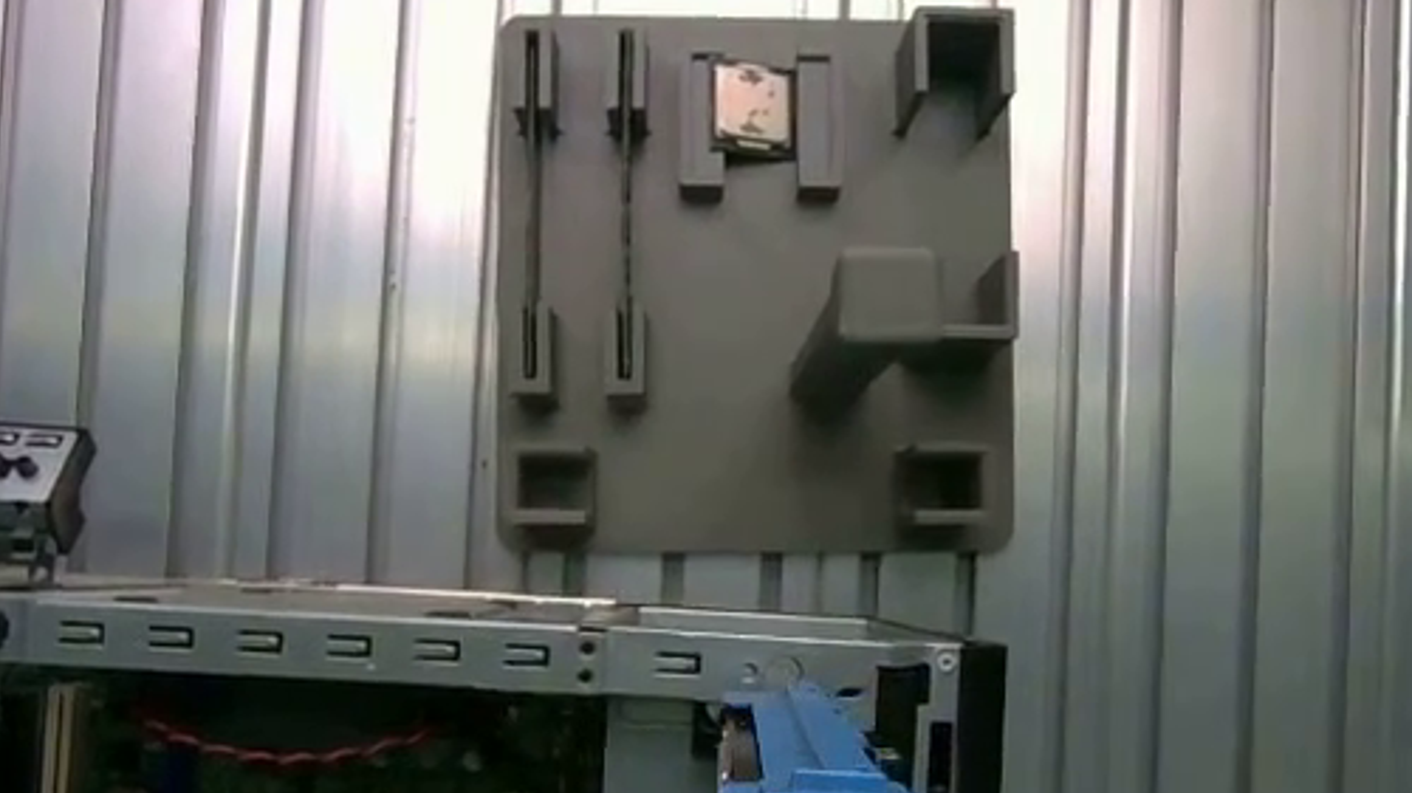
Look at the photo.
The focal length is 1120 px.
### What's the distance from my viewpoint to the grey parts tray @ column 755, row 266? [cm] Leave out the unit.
44.7

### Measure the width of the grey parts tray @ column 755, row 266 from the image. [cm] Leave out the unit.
20.0

